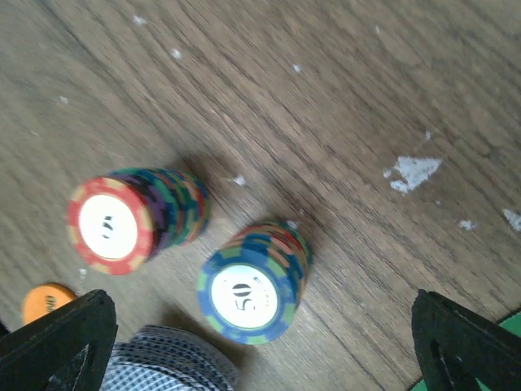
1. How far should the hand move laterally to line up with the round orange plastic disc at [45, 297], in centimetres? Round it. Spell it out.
fourteen centimetres left
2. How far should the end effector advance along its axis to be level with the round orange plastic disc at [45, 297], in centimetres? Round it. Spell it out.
eight centimetres
